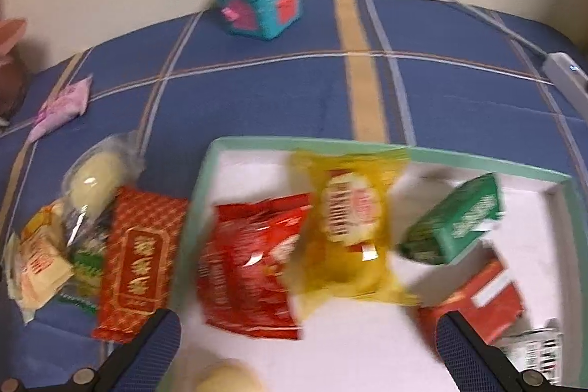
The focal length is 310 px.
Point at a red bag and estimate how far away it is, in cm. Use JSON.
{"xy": [250, 269], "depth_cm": 15.6}
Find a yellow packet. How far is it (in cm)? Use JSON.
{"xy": [350, 219], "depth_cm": 16.1}
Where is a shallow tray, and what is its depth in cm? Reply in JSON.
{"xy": [200, 189], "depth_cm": 20.2}
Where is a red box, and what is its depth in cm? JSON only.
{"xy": [475, 299], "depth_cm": 16.0}
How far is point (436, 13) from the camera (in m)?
0.32
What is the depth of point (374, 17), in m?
0.31
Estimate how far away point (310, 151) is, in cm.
21.4
